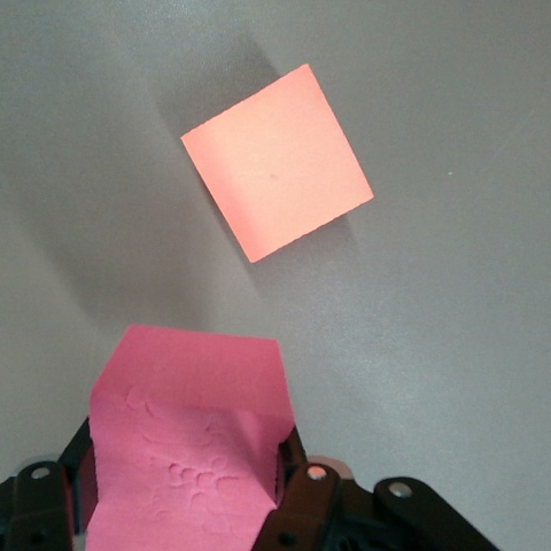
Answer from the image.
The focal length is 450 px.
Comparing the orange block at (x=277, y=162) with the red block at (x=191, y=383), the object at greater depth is the orange block.
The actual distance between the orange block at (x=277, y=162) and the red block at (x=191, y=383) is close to 9.9 cm.
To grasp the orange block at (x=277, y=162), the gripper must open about 5.9 cm.
